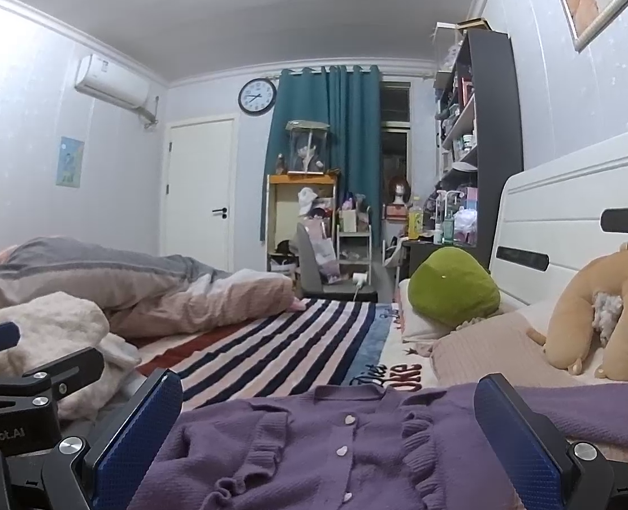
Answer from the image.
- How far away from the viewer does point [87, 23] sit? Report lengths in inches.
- 81.7 in
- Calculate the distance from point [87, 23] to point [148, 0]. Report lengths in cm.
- 67.0 cm
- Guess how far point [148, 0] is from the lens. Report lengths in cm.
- 203.0 cm
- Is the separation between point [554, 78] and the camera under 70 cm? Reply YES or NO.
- NO
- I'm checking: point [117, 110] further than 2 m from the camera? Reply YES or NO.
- YES
